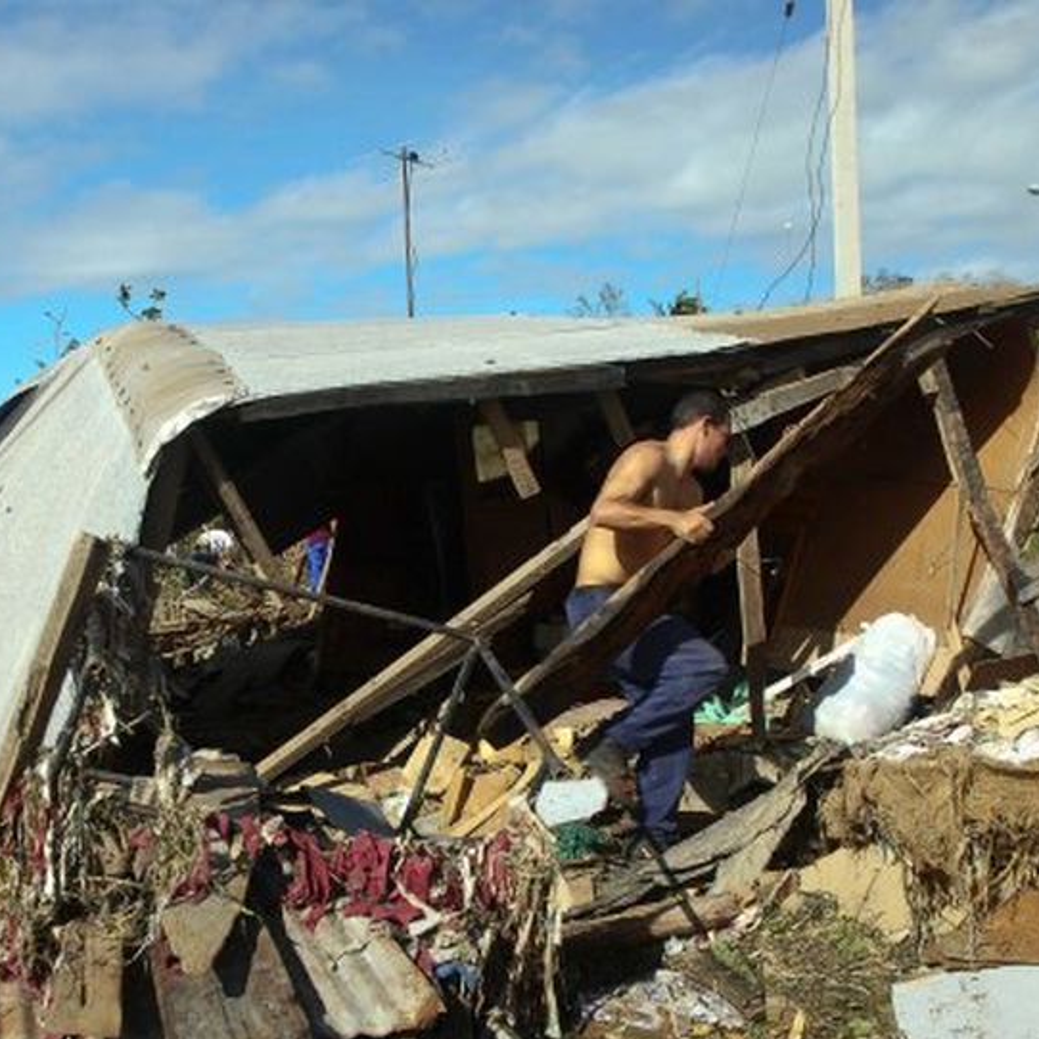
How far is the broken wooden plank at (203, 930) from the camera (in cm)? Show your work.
Edge pixels: (158, 923), (246, 885)
Real size ≈ 26.1 cm
Apparent size = sqrt((246 - 158)^2 + (923 - 885)^2) = 96 px
Focal length ≈ 1400 px
Distance from the camera = focal length * real size / apparent size = 1400 * 26.1 / 96 = 380.6 cm
